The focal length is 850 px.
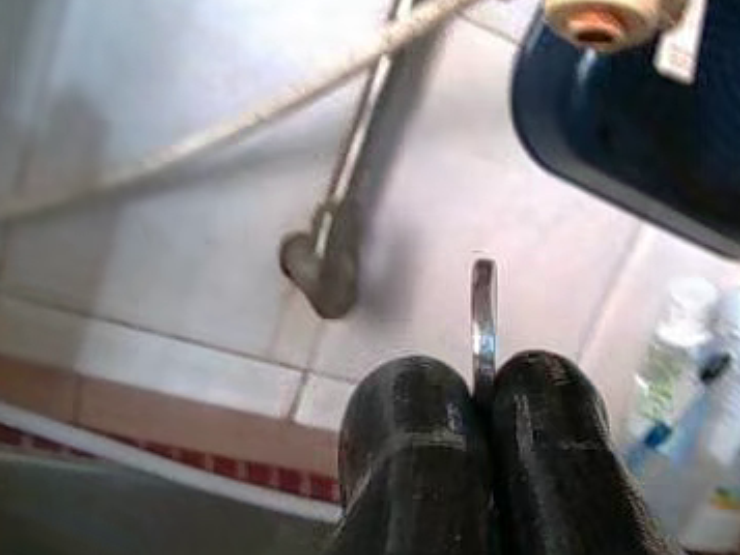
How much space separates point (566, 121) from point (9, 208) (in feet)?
1.01

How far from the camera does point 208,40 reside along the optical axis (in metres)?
0.45

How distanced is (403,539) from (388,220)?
452mm

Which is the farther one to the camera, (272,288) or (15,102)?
(272,288)

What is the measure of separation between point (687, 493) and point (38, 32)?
1.545 feet

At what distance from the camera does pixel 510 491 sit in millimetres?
73

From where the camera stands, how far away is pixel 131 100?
0.45m

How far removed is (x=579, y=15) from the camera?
0.31 meters

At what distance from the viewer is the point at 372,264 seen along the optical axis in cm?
51.7

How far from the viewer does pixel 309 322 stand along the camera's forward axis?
517 mm

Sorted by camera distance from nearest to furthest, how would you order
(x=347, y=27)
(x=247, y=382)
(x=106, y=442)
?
(x=106, y=442)
(x=347, y=27)
(x=247, y=382)

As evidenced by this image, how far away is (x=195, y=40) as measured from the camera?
45.3cm

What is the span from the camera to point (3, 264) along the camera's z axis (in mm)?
458

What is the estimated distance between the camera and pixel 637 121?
48.7 cm

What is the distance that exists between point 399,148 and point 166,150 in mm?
136

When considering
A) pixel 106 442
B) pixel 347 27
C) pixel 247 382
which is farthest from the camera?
pixel 247 382

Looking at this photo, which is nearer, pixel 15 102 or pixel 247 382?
pixel 15 102

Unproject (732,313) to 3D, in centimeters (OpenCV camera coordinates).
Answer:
(25.6, 2.6, 57.4)

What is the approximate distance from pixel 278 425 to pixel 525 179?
0.721 ft

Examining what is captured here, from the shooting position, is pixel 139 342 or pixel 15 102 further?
pixel 139 342

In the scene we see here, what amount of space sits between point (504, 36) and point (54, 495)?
0.35 meters

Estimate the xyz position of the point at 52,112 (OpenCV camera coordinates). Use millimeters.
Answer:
(-162, -83, 444)

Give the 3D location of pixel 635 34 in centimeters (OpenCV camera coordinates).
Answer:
(9.7, -8.8, 30.7)
